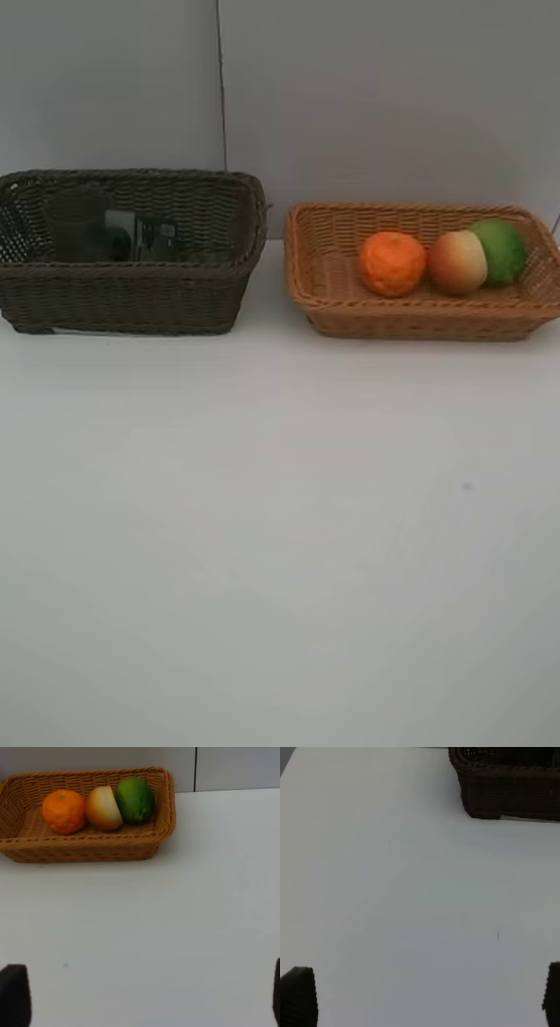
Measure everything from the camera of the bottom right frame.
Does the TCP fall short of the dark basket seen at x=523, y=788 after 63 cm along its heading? No
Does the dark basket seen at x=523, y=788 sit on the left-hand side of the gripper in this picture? No
